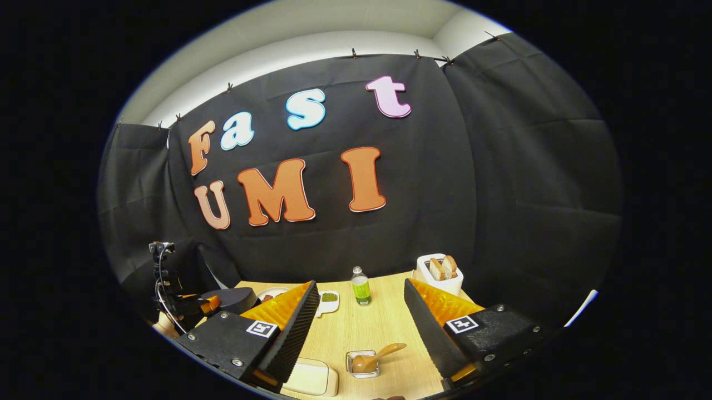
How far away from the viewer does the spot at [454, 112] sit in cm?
70.0 cm
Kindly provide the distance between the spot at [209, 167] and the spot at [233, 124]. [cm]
29.5 cm
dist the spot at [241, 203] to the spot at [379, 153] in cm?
72.7 cm
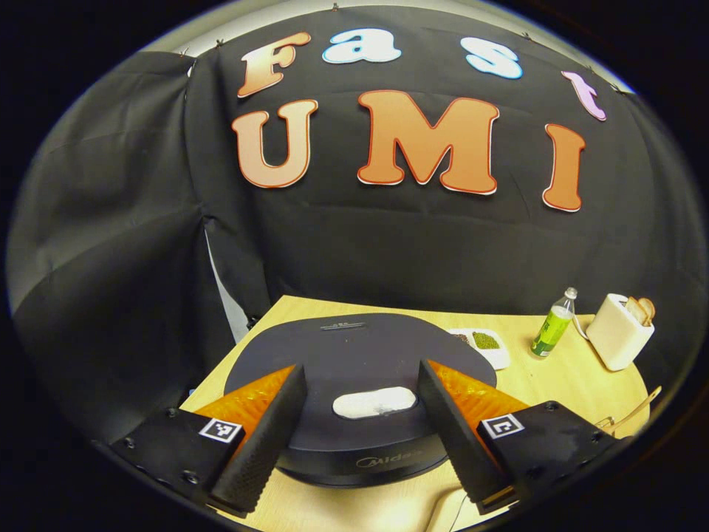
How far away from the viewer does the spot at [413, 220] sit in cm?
59.4 cm
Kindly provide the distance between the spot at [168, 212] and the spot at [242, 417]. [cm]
86.1 cm
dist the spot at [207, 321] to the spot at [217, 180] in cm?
67.5 cm
